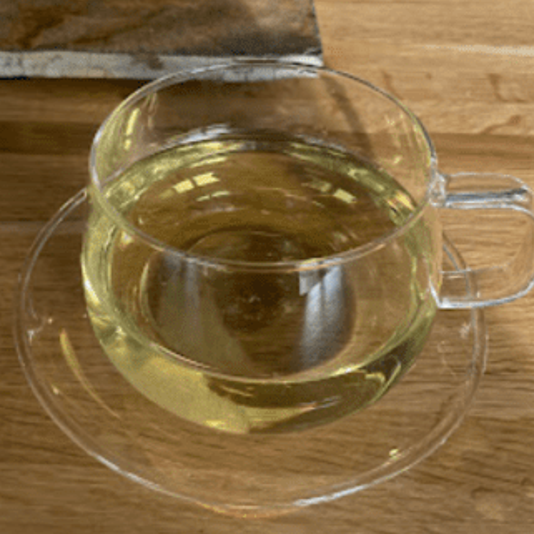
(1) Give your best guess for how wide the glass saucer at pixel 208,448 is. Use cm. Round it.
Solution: 13 centimeters
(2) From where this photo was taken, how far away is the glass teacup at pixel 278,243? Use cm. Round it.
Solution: 49 centimeters
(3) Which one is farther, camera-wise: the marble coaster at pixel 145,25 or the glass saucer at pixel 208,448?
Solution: the marble coaster
